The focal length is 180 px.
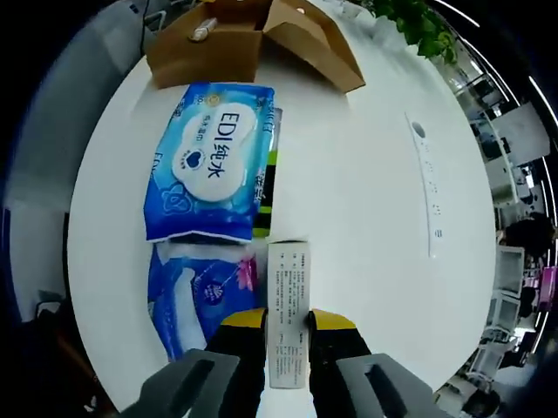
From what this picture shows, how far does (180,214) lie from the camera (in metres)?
0.134

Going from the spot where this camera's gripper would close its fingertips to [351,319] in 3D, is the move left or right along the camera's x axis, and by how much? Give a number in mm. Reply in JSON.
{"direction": "right", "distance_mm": 67}

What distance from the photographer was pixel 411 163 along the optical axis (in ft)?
0.816

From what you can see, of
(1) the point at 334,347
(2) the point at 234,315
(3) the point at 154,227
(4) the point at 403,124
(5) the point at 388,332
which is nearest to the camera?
(1) the point at 334,347

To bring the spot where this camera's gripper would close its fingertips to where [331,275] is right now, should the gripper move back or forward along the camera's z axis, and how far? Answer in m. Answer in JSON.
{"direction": "forward", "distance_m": 0.065}

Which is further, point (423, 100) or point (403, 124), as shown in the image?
point (423, 100)

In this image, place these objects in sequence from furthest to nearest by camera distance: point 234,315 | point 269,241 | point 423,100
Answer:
point 423,100 > point 269,241 > point 234,315

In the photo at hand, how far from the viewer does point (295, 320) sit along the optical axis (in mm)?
106

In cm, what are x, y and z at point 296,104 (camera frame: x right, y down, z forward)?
(1.1, -16.0, 21.0)

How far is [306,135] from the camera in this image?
207 mm

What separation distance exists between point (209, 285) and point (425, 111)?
550 mm

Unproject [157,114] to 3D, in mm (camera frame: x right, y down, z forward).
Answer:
(-173, -146, 167)

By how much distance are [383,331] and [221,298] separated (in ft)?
0.731

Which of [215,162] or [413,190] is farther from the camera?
[413,190]

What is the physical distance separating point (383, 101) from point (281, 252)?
338 mm

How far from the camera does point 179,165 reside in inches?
5.50

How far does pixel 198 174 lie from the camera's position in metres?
0.141

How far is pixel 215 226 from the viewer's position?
0.133 meters

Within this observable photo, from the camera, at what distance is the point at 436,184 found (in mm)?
262

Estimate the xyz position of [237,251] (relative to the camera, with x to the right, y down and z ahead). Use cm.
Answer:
(-3.7, 2.0, 13.3)

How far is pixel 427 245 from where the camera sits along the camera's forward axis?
23.6 cm

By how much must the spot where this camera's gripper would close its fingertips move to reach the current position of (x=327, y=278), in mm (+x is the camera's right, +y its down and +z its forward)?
(32, 4, 64)

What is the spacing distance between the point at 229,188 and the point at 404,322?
0.297 m

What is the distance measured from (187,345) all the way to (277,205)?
0.505 ft

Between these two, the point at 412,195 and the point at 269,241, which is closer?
the point at 269,241

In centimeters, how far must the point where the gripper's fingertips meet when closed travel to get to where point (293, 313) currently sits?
2.0

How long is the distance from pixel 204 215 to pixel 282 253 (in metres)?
0.069
